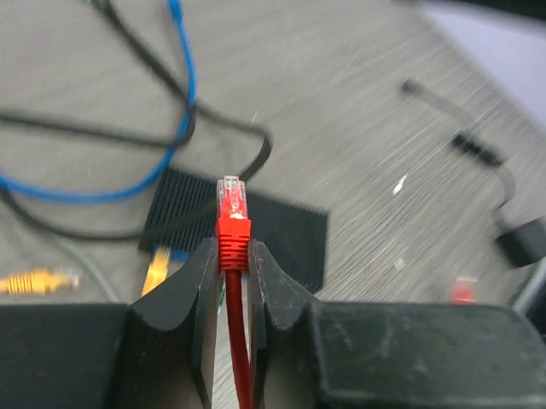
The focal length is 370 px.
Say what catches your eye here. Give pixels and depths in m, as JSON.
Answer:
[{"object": "black ribbed switch", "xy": [287, 238], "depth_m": 0.285}]

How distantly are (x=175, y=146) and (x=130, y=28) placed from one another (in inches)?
5.64

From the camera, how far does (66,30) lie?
0.324 m

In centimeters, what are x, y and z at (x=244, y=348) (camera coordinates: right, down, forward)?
(-1.0, 5.1, 12.8)

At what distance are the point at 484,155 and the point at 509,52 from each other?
0.703 ft

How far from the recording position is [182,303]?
0.268ft

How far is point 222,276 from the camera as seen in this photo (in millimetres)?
138

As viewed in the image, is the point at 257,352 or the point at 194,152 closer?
the point at 257,352

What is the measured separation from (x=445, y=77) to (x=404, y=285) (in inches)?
12.42

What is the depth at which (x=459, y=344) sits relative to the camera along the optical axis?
1.34 inches

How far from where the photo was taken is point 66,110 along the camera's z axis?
11.43 inches

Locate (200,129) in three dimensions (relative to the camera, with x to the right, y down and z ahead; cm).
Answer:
(-6.6, -6.8, 33.1)

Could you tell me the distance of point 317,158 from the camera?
0.364 m

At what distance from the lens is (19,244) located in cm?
23.5

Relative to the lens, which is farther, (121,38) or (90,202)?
(121,38)

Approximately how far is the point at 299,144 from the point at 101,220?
196mm

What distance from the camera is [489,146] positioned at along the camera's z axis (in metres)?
0.467

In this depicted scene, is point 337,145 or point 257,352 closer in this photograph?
point 257,352
